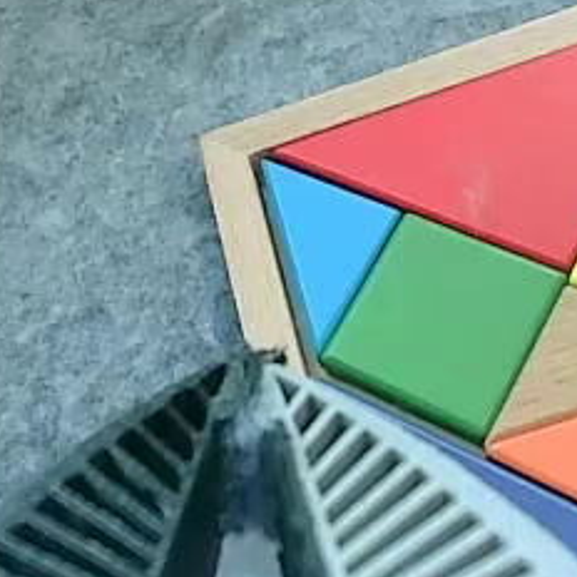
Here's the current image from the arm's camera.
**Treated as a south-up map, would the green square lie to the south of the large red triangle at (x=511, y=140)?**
no

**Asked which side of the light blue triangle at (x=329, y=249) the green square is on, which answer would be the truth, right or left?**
right

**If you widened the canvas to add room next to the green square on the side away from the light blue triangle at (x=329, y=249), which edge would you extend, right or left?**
right

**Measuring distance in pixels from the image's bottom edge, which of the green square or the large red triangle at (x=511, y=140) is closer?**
the green square

